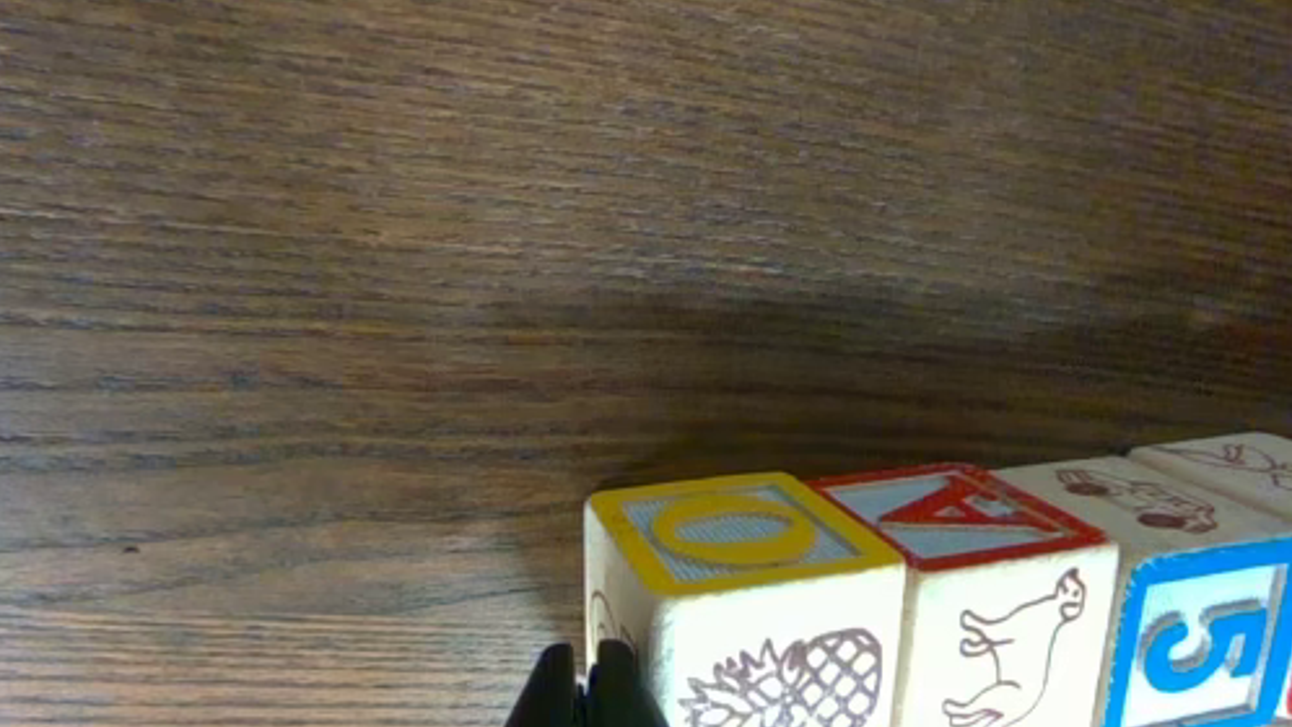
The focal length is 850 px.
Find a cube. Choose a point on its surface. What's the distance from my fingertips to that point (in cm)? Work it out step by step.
Where the fingertips would meet: at (586, 686), depth ≈ 9.5 cm
Cube: at (743, 580), depth ≈ 9.0 cm
Ahead = object depth − fingertip depth = 9.0 − 9.5 = -0.5 cm
Right of the fingertips ≈ 1.7 cm
Down from the fingertips ≈ -1.3 cm
Distance = √(ahead² + right² + down²) = √((-0.5)² + 1.7² + (-1.3)²) = 2.2 cm
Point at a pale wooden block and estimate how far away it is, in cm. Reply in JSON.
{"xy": [1010, 564], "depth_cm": 9.7}
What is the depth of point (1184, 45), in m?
0.12
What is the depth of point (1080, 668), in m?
0.10
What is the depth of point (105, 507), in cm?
9.9
